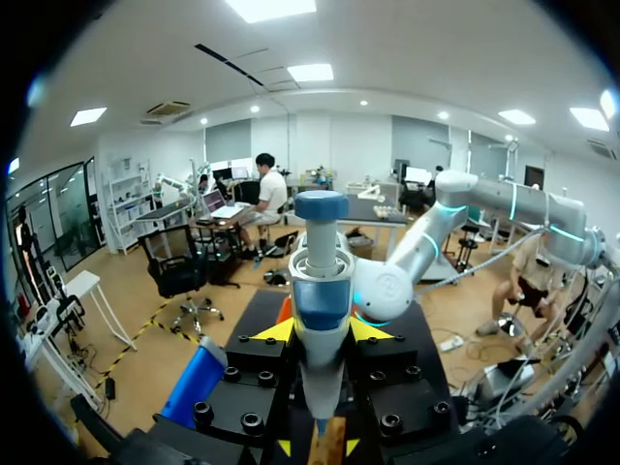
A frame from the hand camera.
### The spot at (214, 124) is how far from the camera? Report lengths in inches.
Roughly 181.2 inches from the viewpoint.

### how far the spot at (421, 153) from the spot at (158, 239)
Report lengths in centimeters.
Roughly 569.5 centimeters in a straight line.

